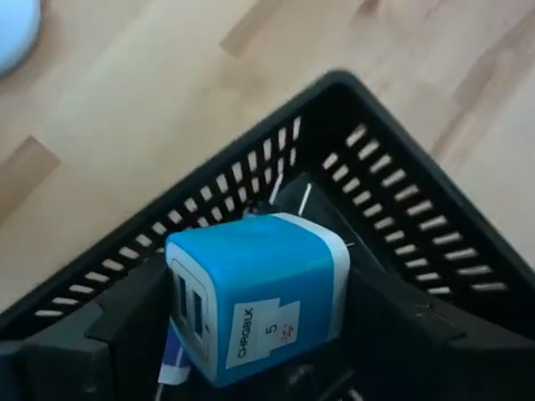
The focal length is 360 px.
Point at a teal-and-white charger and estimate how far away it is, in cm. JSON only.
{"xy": [250, 295], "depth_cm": 7.8}
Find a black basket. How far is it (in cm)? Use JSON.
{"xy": [396, 212], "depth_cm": 13.8}
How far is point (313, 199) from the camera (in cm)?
16.7
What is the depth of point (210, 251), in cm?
8.3
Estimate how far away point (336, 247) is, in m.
0.088
